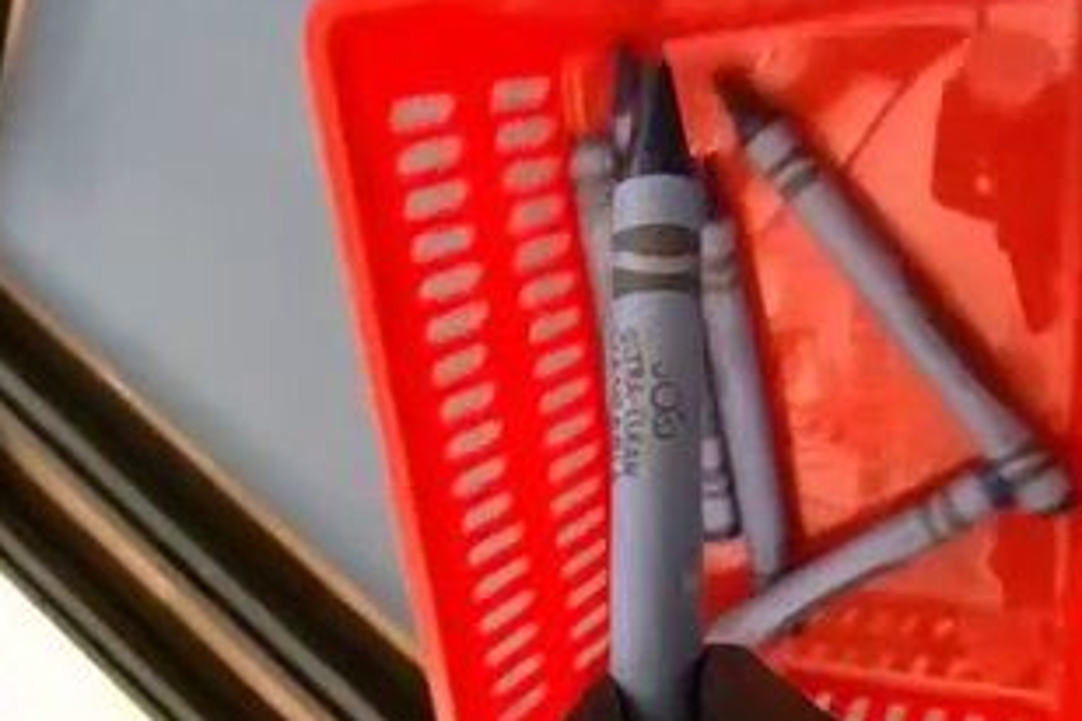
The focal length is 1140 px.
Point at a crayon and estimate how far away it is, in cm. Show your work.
Location: (779, 152)
Edges: (723, 77), (1059, 507)
Span in the image = √((1059 - 723)² + (507 - 77)²) = 546 px
Physical span ≈ 9.1 cm
Depth = focal length × physical span / span in the image = 1140 × 9.1 / 546 = 19.0 cm
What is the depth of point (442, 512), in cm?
20.0
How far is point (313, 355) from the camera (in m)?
0.269
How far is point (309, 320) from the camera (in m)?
0.266
